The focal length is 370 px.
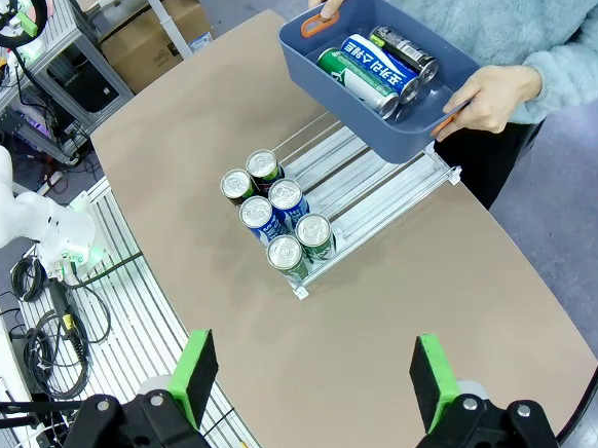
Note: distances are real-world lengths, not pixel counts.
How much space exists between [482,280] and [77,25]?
1.912 m

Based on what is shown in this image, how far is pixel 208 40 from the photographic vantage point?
1971 mm

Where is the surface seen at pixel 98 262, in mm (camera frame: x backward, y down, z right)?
(-895, 99, -542)

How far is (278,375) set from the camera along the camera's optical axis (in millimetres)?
619

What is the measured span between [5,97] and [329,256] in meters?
1.710

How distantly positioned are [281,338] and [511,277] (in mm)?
438

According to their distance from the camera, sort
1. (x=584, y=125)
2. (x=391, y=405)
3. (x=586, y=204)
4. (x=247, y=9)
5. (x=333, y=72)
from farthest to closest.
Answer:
(x=247, y=9), (x=584, y=125), (x=586, y=204), (x=391, y=405), (x=333, y=72)

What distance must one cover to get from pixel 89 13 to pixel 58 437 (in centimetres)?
241.9

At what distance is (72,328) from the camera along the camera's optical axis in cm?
82.0

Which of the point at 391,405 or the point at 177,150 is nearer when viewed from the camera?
the point at 391,405

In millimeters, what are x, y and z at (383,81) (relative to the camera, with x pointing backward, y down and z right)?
(-503, -208, 122)

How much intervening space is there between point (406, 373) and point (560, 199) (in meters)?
1.466

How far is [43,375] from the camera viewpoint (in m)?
0.806

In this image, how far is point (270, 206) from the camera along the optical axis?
561mm

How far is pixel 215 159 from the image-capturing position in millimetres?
774

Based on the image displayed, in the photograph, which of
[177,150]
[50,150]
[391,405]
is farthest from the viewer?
[50,150]

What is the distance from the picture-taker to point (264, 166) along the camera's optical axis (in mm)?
603

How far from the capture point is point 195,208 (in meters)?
0.747

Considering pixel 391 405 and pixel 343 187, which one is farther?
pixel 343 187

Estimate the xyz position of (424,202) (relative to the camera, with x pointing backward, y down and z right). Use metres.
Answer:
(-0.671, -0.041, 0.237)

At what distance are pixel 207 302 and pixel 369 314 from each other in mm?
304

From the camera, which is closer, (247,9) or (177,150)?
(177,150)

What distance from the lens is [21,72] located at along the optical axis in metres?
1.274
